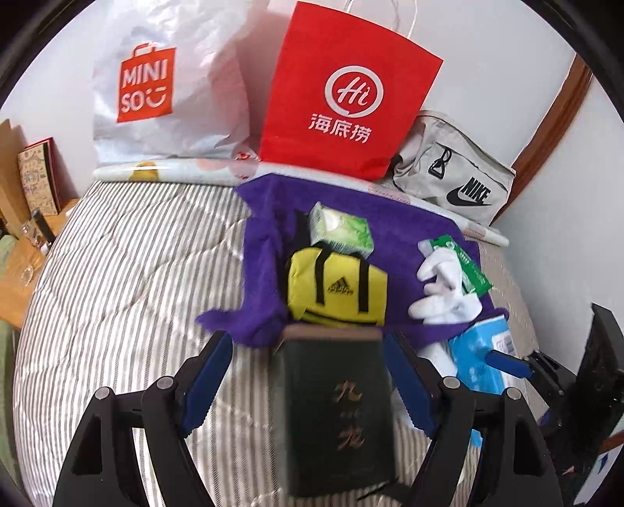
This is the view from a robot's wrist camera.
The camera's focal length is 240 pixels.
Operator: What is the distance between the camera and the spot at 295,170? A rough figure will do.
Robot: That's 0.31m.
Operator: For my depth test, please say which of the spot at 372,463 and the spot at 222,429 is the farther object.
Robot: The spot at 222,429 is more distant.
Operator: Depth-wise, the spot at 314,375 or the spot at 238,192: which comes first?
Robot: The spot at 314,375.
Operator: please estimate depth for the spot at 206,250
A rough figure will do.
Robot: The spot at 206,250 sits about 0.24m away.
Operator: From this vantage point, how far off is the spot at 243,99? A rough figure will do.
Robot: Depth: 0.27m.
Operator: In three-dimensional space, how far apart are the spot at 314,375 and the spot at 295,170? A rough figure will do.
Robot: About 0.26m apart.
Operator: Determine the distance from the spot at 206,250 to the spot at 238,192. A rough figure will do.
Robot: Estimated: 0.09m.
